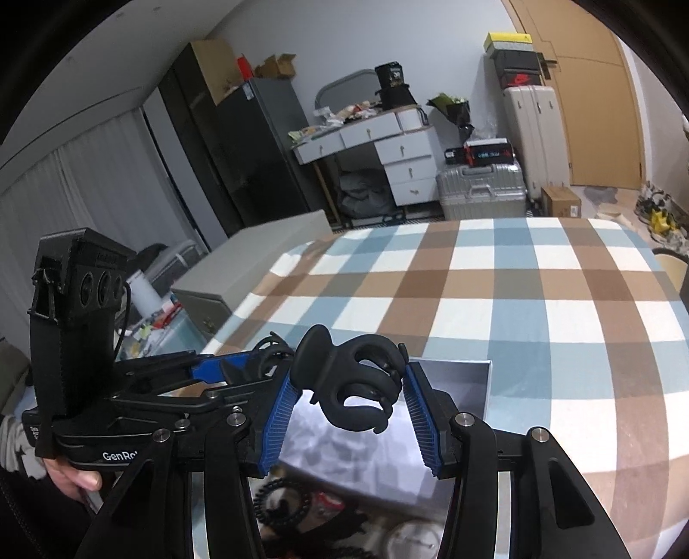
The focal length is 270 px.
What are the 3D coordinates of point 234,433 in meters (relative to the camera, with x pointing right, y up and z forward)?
(-0.035, -0.040, 0.066)

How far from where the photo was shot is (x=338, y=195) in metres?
1.97

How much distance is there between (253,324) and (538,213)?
1.47 m

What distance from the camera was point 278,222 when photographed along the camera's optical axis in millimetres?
730

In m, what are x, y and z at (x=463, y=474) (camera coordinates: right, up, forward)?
(0.028, -0.044, 0.052)

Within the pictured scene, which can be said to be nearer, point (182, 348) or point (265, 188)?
point (182, 348)

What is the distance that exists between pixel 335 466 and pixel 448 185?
4.411 feet

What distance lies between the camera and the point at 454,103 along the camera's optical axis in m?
1.20

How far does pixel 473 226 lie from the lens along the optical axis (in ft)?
1.35

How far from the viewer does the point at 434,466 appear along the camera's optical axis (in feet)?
0.21

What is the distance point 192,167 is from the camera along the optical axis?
86.05 inches

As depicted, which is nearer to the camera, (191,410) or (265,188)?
(191,410)

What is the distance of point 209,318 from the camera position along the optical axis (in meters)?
0.58

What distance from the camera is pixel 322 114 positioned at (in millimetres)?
1493

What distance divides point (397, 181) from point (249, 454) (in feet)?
5.61

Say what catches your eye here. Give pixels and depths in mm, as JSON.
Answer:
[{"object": "box", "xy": [373, 462], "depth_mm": 175}]

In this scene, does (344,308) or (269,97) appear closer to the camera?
(344,308)

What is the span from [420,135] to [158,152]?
290.4 centimetres
